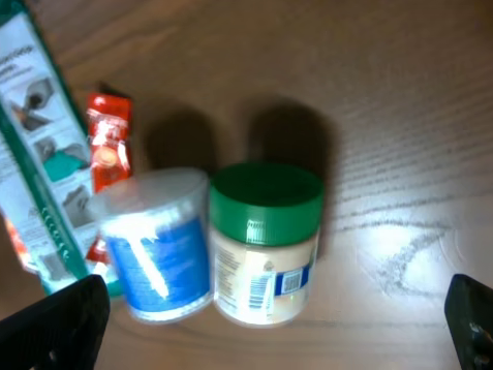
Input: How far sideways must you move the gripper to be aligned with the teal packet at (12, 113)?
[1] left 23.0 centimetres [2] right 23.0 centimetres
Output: 1
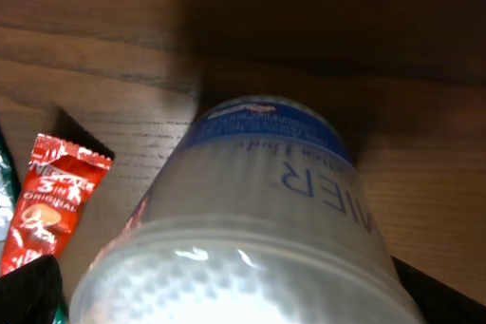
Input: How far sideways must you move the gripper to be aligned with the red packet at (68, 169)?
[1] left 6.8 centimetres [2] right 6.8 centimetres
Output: 1
